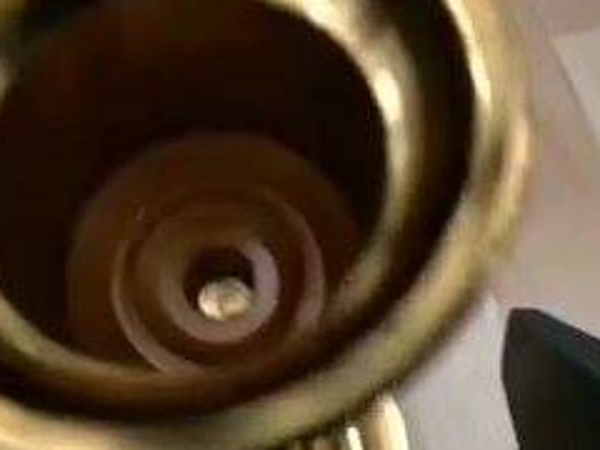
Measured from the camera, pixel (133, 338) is 7.5 cm away.
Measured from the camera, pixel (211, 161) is 8.1 cm away.
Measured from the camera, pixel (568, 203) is 23.6 cm away.
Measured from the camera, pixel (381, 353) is 5.1 cm away.
